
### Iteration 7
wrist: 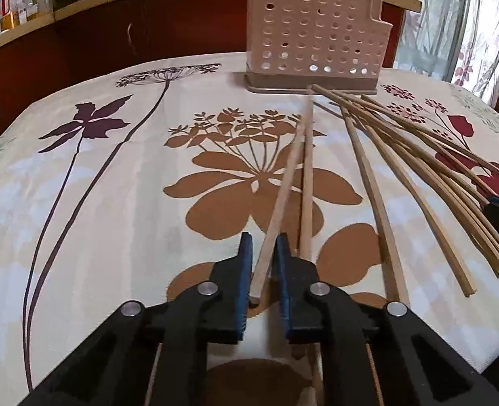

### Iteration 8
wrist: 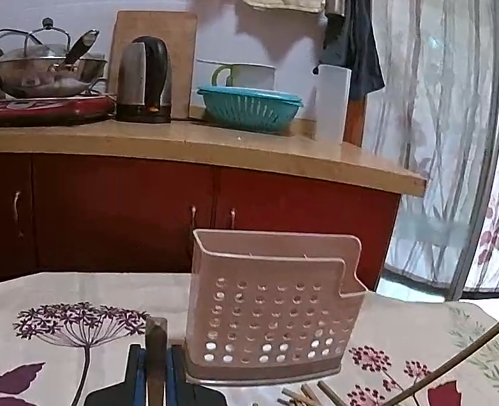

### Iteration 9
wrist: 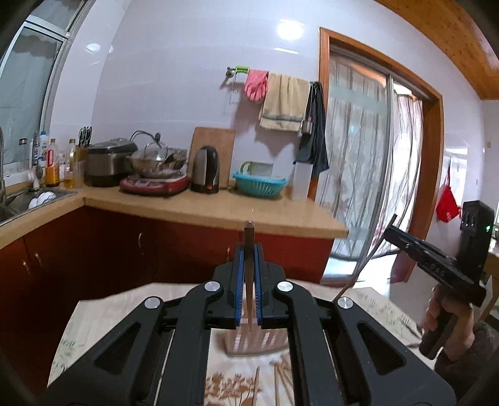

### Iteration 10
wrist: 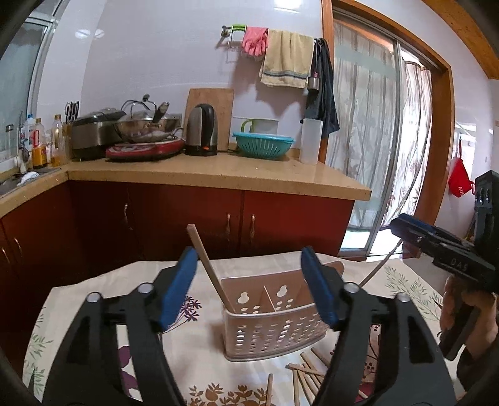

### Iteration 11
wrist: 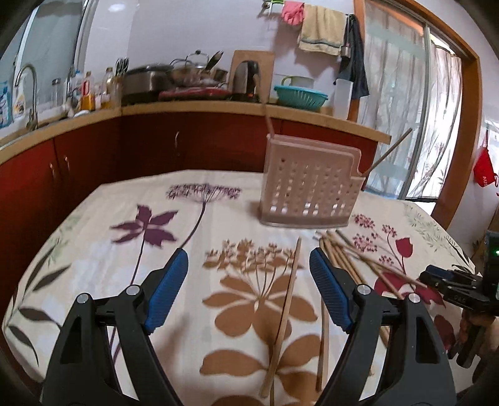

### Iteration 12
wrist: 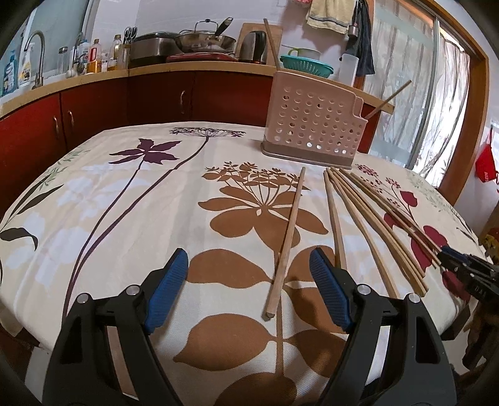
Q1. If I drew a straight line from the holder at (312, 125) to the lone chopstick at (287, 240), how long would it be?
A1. Estimated: 8.3 inches.

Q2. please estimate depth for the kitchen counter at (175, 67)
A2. Roughly 22.7 inches.

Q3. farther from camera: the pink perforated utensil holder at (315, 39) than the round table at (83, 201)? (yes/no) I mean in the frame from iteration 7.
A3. yes

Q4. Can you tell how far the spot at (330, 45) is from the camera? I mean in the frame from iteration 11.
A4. The spot at (330, 45) sits about 29.7 inches away.

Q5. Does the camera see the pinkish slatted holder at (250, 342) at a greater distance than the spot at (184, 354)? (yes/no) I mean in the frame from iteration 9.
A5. yes

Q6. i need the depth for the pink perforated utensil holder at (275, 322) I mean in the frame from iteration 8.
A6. I'd say 14.3 inches.

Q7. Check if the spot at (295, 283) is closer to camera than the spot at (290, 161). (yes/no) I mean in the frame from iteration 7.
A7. yes

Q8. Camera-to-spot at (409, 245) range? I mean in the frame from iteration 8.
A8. It's about 62.6 inches away.

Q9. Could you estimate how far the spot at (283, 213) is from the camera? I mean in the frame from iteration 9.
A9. About 30.5 inches.

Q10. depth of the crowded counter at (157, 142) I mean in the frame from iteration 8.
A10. Approximately 26.7 inches.

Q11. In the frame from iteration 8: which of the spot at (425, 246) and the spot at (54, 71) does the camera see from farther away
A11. the spot at (425, 246)

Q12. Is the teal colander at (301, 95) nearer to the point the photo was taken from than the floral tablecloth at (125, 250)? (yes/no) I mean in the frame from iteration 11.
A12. no

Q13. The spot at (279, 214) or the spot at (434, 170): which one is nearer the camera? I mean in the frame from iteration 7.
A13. I'd say the spot at (279, 214).

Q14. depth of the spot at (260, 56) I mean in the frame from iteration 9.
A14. Approximately 39.0 inches.

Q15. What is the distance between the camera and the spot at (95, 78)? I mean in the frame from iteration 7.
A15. Around 14.1 inches.

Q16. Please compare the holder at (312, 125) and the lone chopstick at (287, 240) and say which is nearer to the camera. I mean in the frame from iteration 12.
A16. The closer one is the lone chopstick.

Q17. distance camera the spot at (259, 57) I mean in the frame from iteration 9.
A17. Close to 39.1 inches.

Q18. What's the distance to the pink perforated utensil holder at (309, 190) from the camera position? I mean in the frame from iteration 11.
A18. The camera is 11.7 inches from the pink perforated utensil holder at (309, 190).

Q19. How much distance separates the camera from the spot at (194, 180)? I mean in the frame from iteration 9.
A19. Somewhere near 36.3 inches.

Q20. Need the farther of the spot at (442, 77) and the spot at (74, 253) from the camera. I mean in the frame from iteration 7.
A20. Looks like the spot at (442, 77).

